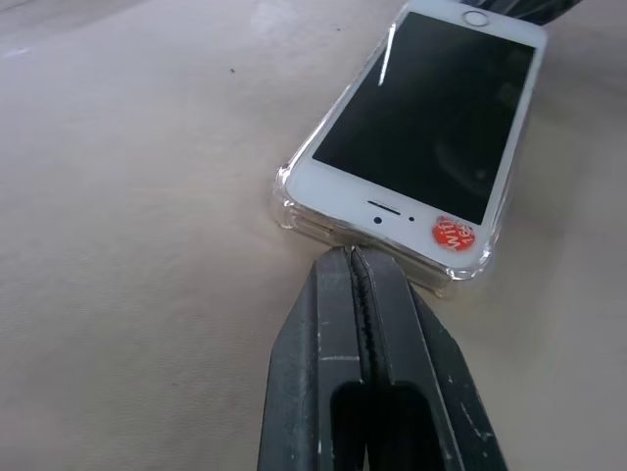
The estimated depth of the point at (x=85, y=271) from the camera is 9.8 centimetres.
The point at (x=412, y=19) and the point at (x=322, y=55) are 3.9 centimetres apart.
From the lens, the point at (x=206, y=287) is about 9.9 centimetres away.
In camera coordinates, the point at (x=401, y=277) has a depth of 8.1 centimetres.
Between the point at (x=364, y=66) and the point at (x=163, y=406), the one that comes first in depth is the point at (x=163, y=406).
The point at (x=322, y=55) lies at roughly 15.3 centimetres from the camera.
